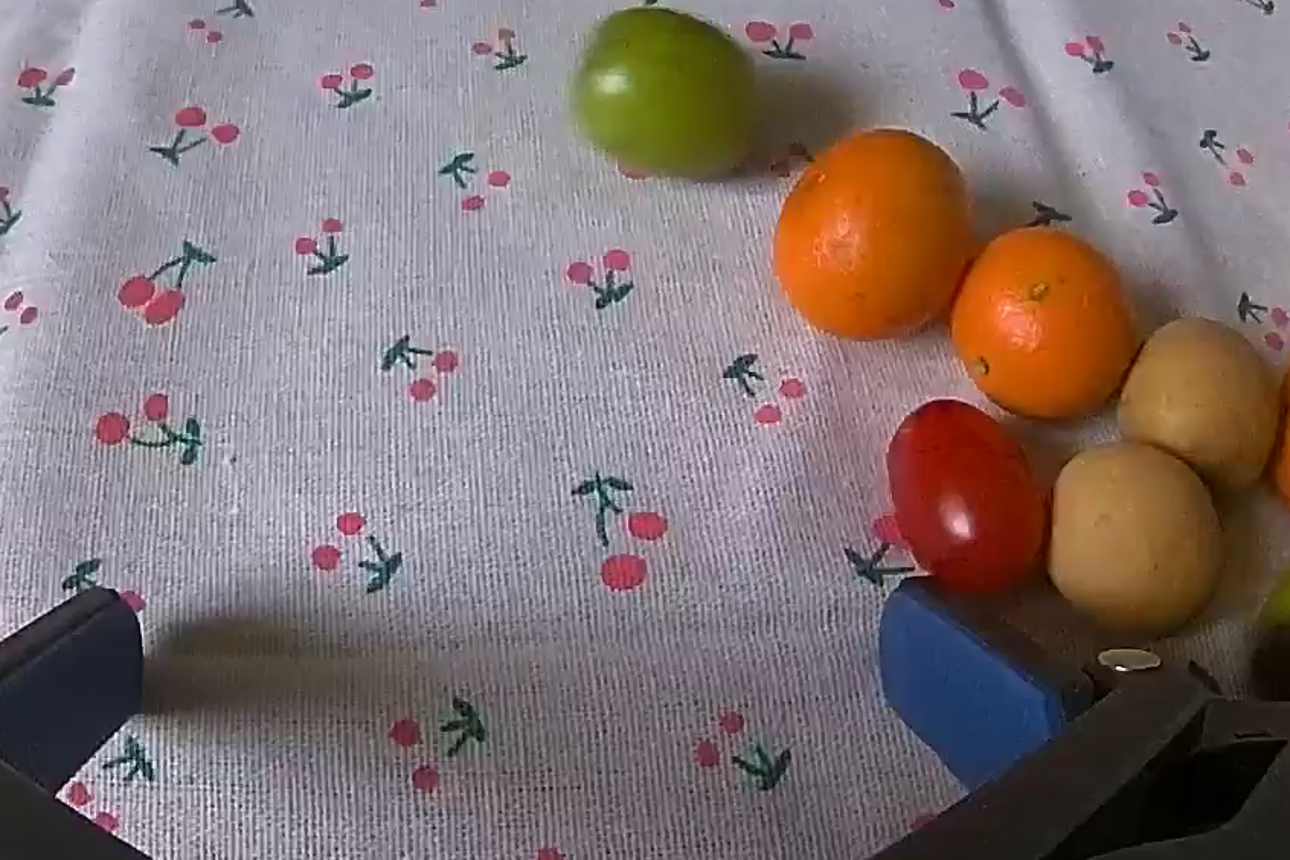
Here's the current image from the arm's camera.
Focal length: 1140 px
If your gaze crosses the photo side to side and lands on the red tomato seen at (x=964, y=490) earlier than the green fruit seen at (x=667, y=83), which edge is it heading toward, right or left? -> Left
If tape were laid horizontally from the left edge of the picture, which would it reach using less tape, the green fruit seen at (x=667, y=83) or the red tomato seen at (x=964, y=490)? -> The green fruit
